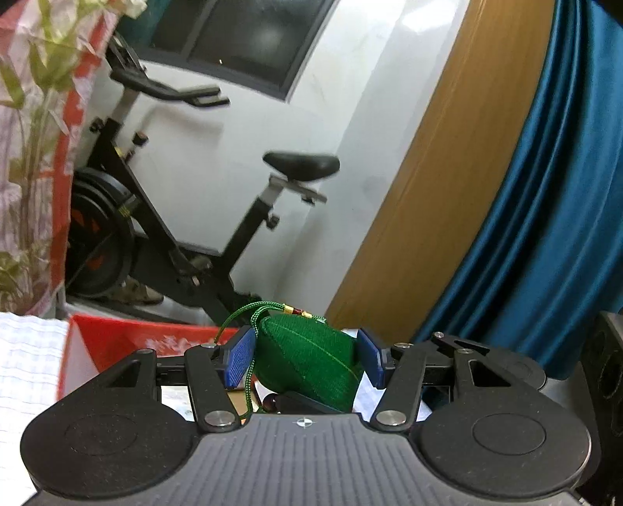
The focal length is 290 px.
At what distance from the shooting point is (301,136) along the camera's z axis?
111.1 cm

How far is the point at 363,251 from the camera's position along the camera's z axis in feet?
2.447

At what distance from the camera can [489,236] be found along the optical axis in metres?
0.702

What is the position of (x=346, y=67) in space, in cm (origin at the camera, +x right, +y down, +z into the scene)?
(17.2, -81.2, 100.1)

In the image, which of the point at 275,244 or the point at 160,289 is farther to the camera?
the point at 275,244

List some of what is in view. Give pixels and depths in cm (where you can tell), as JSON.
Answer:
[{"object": "blue curtain", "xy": [553, 195]}, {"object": "white checked cloth", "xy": [27, 358]}, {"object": "wooden panel", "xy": [440, 175], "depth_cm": 63.9}, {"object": "red cardboard box", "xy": [117, 339], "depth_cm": 26.8}, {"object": "black exercise bike", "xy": [164, 234], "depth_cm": 88.5}, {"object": "green woven pouch", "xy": [308, 360], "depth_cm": 13.0}]

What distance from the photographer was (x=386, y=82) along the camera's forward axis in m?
0.900

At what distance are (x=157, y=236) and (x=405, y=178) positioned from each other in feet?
2.562

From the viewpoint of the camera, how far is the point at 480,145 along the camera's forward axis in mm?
616

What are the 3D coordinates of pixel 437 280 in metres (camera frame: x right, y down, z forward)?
(0.383, 0.048, 0.781)

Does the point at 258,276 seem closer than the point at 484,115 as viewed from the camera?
No

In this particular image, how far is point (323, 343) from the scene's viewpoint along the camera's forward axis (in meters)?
0.135

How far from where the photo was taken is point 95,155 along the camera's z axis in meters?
0.708

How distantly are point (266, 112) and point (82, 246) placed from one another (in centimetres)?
85.8

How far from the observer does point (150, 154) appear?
0.992 metres

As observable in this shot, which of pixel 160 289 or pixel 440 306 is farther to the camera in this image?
pixel 160 289

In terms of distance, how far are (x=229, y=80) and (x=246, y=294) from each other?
3.220 ft

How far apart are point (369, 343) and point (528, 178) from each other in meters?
0.837
